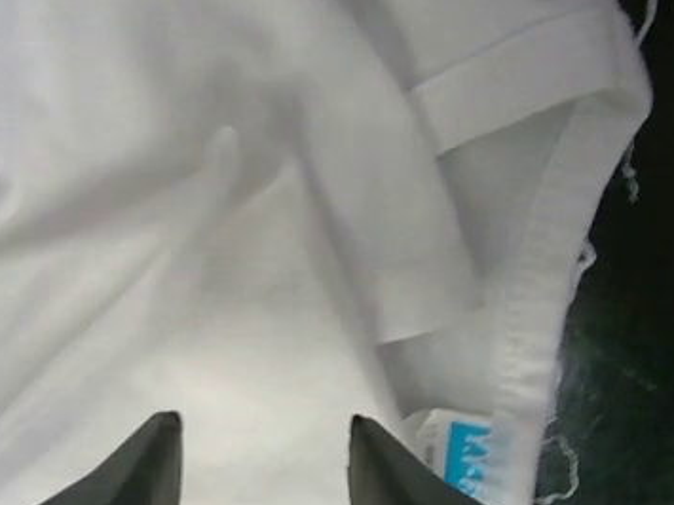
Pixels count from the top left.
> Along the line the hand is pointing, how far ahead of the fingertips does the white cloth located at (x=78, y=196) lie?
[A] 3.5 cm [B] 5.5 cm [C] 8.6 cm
[B] 5.5 cm
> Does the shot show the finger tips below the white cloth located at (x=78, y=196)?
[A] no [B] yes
[B] yes
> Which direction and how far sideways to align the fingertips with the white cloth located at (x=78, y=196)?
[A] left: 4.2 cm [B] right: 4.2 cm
[A] left: 4.2 cm
